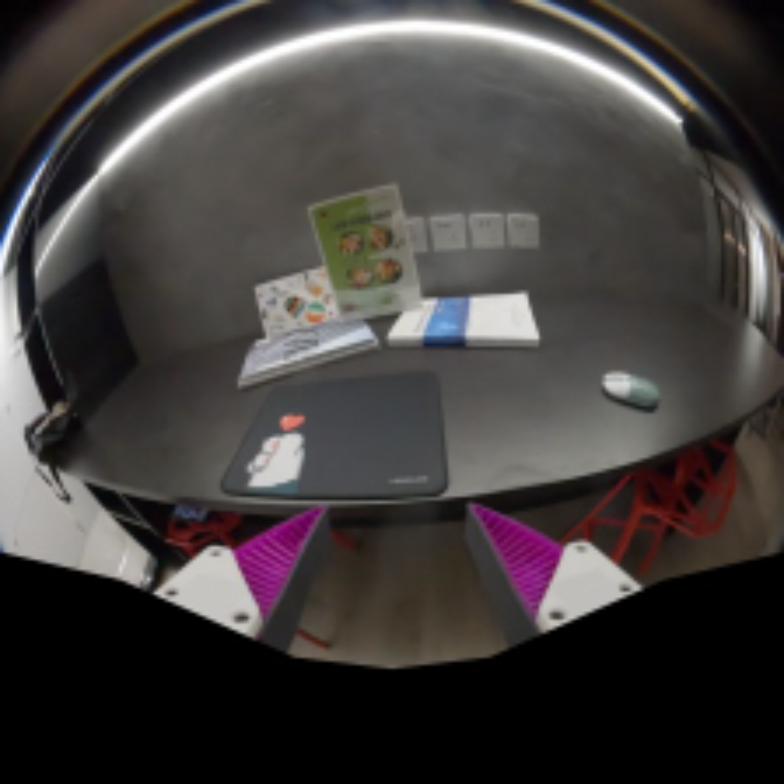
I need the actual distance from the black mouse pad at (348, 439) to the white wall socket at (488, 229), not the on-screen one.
My estimate is 62.6 centimetres.
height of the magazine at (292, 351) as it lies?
Its top is 2.2 centimetres up.
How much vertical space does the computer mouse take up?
It stands 2.7 centimetres high.
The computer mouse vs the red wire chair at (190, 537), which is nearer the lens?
Closer: the computer mouse
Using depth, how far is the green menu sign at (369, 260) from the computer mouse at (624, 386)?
58.8 centimetres or so.
